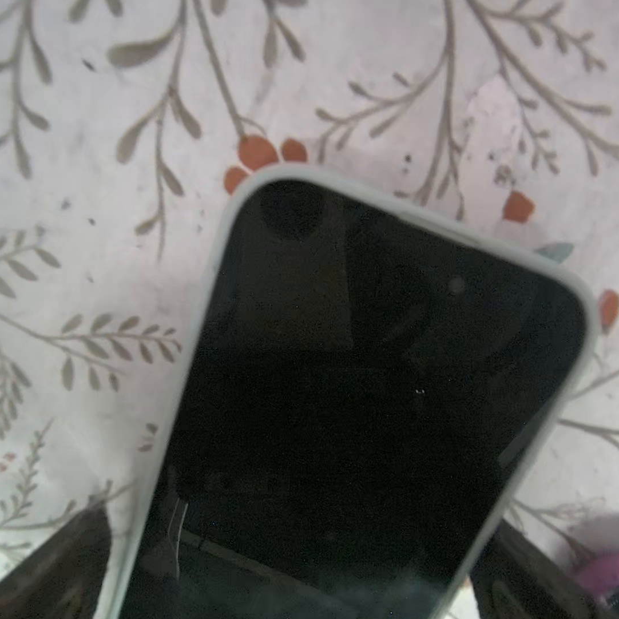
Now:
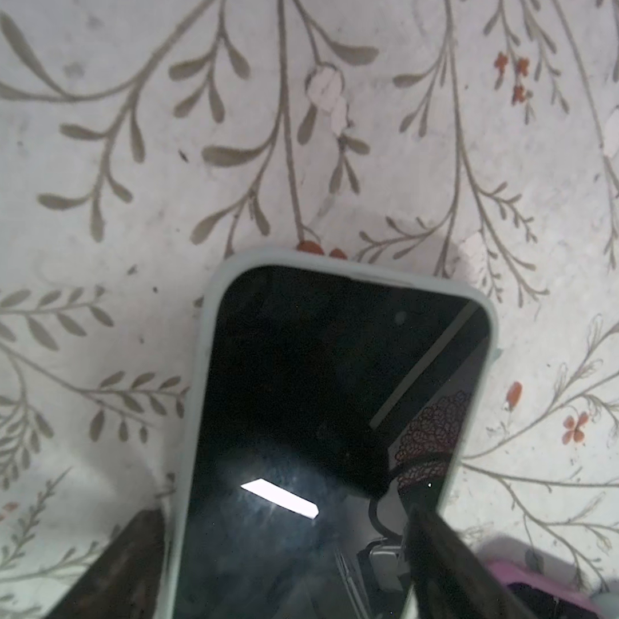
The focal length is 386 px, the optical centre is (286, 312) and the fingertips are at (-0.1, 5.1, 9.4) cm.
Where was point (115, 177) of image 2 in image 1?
[29, 106]
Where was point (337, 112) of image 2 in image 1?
out of view
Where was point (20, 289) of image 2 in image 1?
out of view
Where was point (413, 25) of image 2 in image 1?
out of view
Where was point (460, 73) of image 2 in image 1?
out of view
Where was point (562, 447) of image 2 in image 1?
out of view
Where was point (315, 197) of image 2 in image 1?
[248, 78]
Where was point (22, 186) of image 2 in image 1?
out of view
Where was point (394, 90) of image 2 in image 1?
out of view
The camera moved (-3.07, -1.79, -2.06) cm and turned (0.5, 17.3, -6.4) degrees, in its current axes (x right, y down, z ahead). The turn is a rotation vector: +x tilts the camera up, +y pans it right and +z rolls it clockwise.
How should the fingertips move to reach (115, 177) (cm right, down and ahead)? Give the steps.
Match in image 1: (29, 106)
Lens distortion: small
With the camera's turn undone = (29, 106) rotated by (-0.5, -17.3, 6.4) degrees = (-150, 5)
Parallax in x = -150 - 115 = -265 px
Pixels from centre = -150 - 286 = -436 px
Depth = (focal length · move right - pixels from centre · move ahead) / parallax = (386 · (-3.07) - (-436) · (-2.06)) / (-265) = (-1185.02 - 898.16) / (-265) = -2083.18 / (-265) = 7.9 cm
Right of the camera ≈ -3.5 cm
Down from the camera ≈ -2.6 cm
Offset = (right, down, depth) - fingertips = (-3.5, -2.6, 7.9) - (-0.1, 5.1, 9.4) = (-3.4, -7.7, -1.5) cm
Between the fingers? no
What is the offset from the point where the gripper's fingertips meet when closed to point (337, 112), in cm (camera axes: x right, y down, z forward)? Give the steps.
Match in image 1: out of view, so can't triangulate
Depth by eye ≈ 8.6 cm
Right of the camera ≈ 1.2 cm
Down from the camera ≈ -4.2 cm
Offset = (right, down, depth) - fingertips = (1.2, -4.2, 8.6) - (-0.1, 5.1, 9.4) = (1.3, -9.3, -0.8) cm
Between the fingers? no
